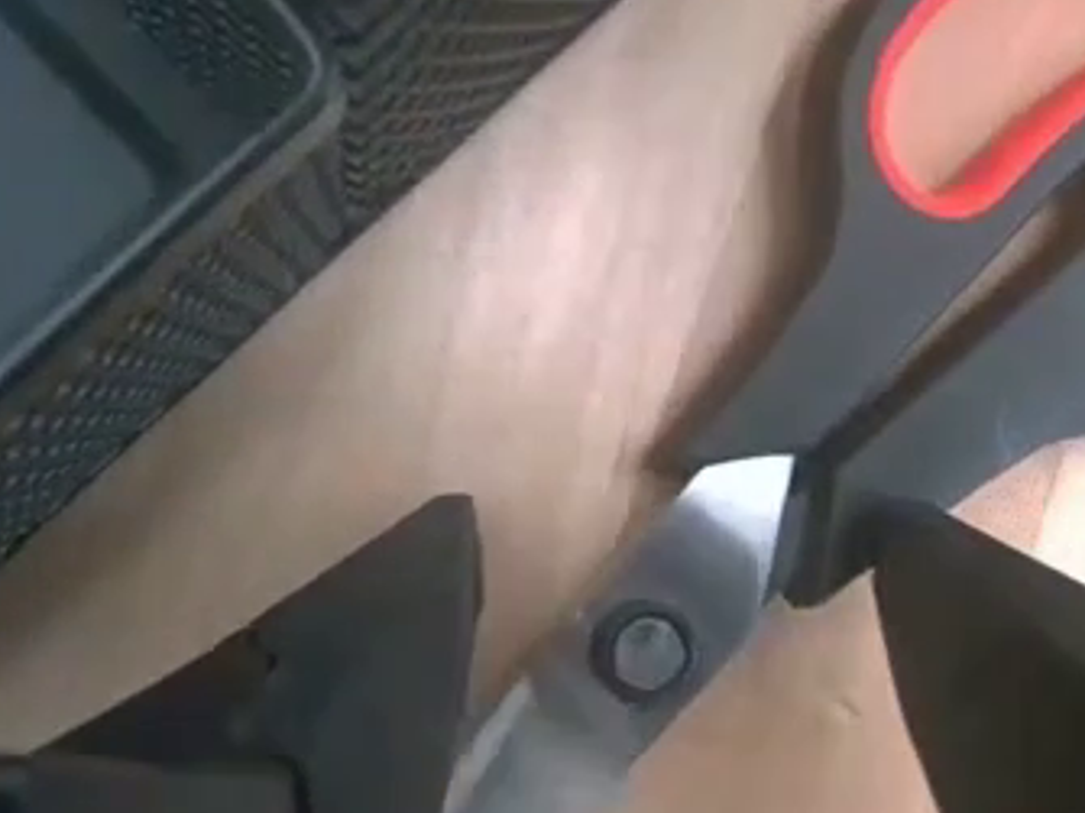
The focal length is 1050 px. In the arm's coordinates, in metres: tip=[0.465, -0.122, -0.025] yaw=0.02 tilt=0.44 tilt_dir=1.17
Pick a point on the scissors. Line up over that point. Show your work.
Scissors: pixel (765, 516)
Where the gripper would land: (675, 581)
Error right in the image ≈ 0.006 m
Error up in the image ≈ 0.007 m
Image right, in the arm's axes = (cos(yaw), sin(yaw)) = (cos(0.02), sin(0.02)) = (1.000, 0.020)
Image up, in the arm's axes = (-sin(yaw), cos(yaw)) = (-0.020, 1.000)
Move = error right × image right + error up × image up = 0.006 × (1.000, 0.020) + 0.007 × (-0.020, 1.000) = (0.006, 0.007) m
Goal = tip + move = (0.465, -0.122) + (0.006, 0.007) = (0.471, -0.115) m
Distance to move = √(0.006² + 0.007²) = 0.009 m
Lined up already (within 0.02 m)? 0.009 < 0.02, so yes
